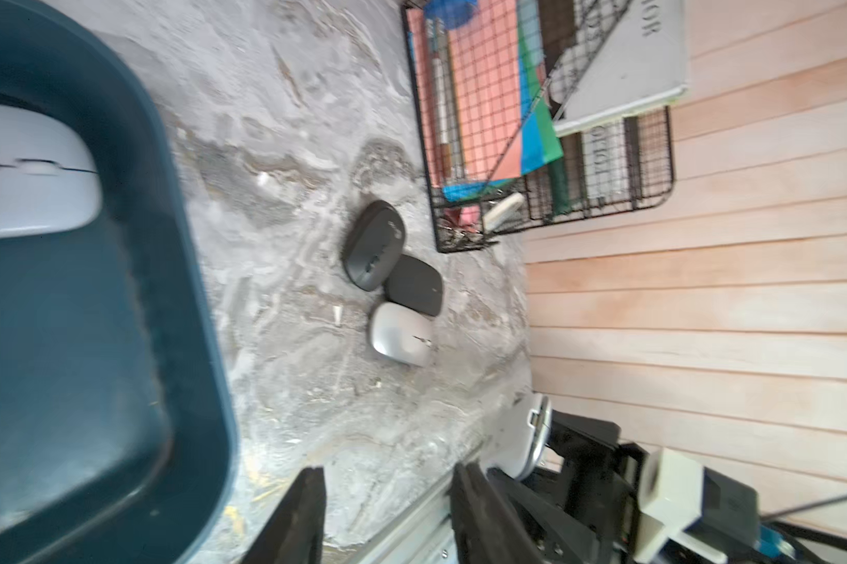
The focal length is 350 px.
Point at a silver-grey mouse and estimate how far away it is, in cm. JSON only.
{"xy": [399, 328], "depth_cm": 37.7}
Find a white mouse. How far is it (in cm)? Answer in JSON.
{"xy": [0, 175], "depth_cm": 15.6}
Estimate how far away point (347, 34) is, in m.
0.36
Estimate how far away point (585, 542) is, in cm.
23.8
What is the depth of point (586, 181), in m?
0.52
